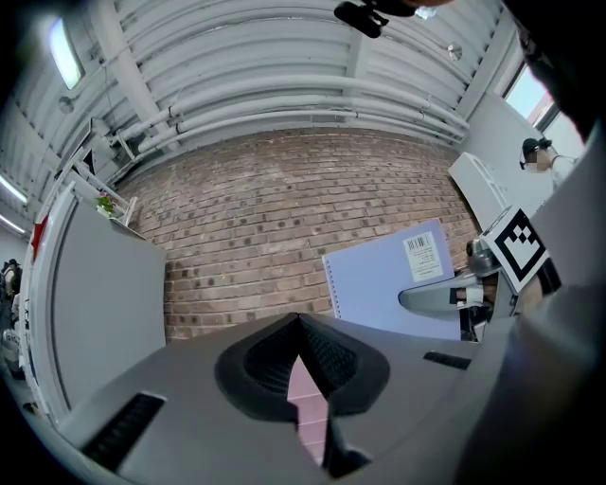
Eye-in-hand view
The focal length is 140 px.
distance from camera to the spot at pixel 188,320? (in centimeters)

53.2

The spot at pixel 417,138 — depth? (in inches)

48.4

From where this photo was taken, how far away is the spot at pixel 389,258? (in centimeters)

18.0

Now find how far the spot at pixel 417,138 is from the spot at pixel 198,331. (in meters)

2.616

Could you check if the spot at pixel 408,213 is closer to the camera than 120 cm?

Yes.

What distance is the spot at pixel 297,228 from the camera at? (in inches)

28.3

